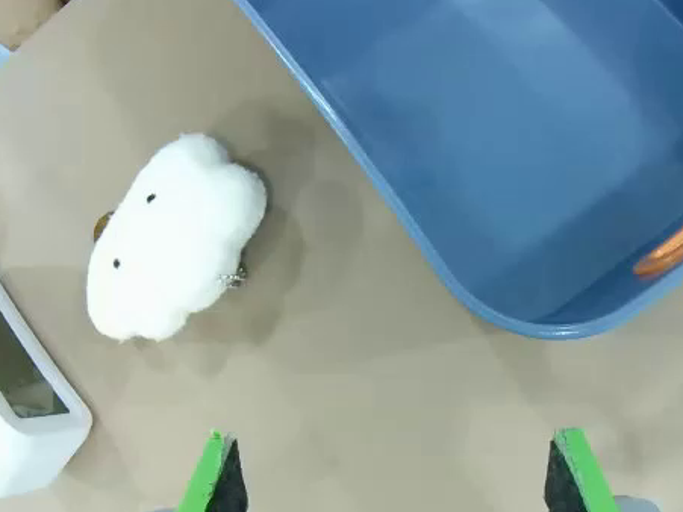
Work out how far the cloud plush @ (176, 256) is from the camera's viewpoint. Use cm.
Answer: 22
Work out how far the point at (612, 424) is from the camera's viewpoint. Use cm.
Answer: 21
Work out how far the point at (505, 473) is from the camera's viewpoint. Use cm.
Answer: 22
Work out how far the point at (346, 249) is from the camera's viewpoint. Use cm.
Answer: 25
